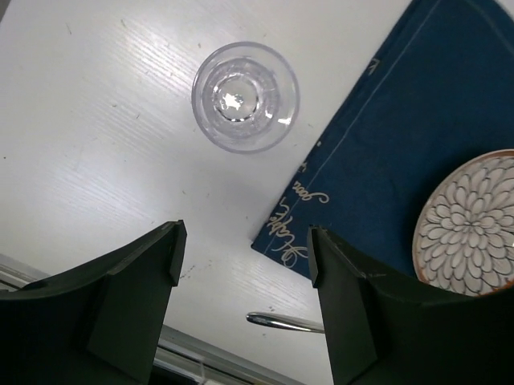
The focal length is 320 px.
Which side of the frame, left or right, is free of the plate @ (463, 245)?
Answer:
Left.
Would turning the camera left reduce the error in centring the placemat @ (429, 107)?
Answer:
No.
